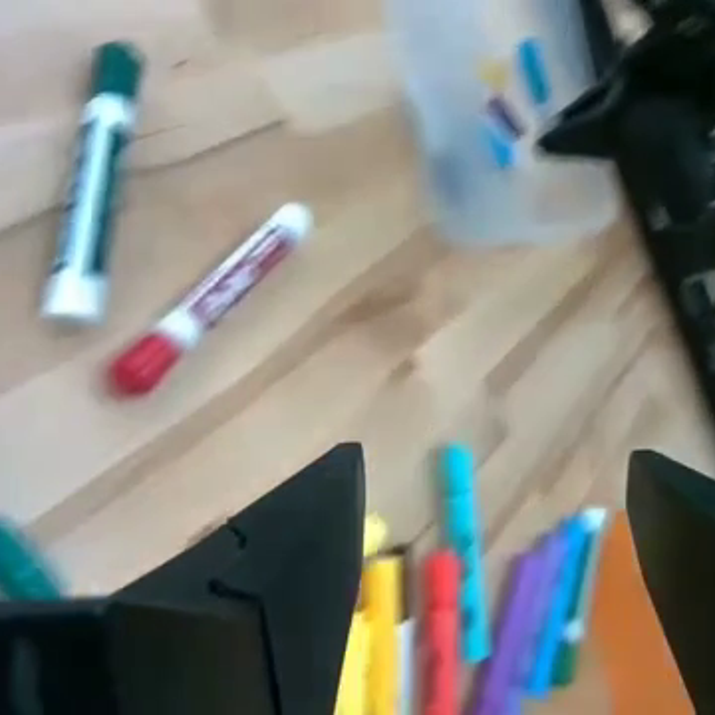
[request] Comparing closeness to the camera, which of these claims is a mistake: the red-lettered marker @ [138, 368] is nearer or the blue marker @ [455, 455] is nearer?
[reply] The blue marker is nearer.
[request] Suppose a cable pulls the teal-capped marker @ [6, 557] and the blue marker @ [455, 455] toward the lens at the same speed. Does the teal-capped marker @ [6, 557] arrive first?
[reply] Yes.
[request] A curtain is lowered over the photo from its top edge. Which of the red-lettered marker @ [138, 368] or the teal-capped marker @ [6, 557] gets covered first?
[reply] The red-lettered marker.
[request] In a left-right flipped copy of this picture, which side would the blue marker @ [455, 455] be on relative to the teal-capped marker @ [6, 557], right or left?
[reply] Left.
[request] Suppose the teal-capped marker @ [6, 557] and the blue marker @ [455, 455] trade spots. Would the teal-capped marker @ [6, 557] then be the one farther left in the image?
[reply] No.
